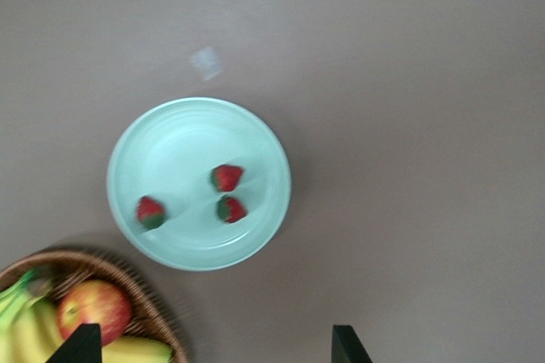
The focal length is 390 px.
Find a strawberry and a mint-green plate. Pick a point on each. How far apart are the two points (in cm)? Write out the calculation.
Strawberry: at (232, 211), depth ≈ 43.8 cm
Mint-green plate: at (166, 154), depth ≈ 43.8 cm
Gap across the image ≈ 9.7 cm
Depth gap = 43.8 - 43.8 = 0.0 cm
Distance = √(gap across the image² + depth gap²) = √(9.7² + 0.0²) = 9.7 cm
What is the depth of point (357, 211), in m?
0.470
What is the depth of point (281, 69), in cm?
42.4
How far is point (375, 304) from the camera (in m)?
0.504
